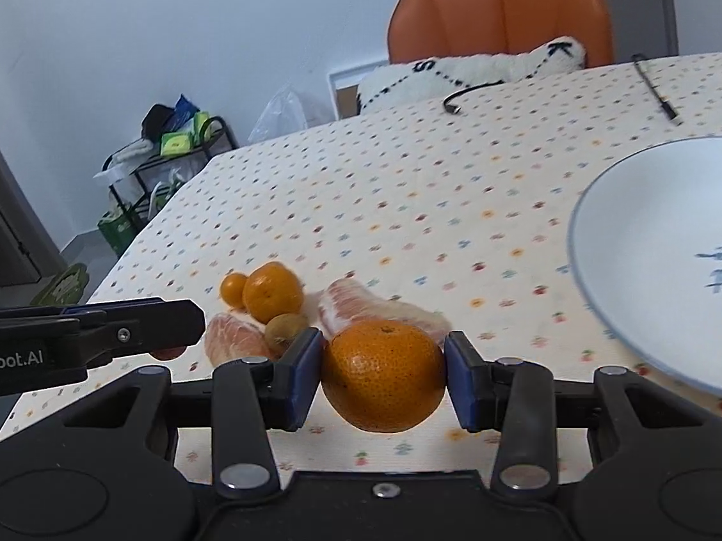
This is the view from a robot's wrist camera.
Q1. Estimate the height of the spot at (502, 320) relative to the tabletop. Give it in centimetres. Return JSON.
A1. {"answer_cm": 0.0}

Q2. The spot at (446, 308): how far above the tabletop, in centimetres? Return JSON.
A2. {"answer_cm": 0.0}

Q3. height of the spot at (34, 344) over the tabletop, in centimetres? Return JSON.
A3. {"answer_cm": 14.1}

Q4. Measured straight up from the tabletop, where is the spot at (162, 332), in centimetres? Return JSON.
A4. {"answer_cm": 10.0}

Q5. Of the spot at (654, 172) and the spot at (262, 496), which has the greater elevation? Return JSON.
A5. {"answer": "spot at (262, 496)"}

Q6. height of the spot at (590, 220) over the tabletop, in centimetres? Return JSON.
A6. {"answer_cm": 3.4}

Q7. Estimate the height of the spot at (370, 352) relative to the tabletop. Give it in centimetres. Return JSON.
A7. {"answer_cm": 10.2}

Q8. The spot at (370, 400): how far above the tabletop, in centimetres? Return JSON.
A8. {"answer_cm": 9.4}

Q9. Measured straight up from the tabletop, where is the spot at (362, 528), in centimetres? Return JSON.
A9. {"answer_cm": 13.9}

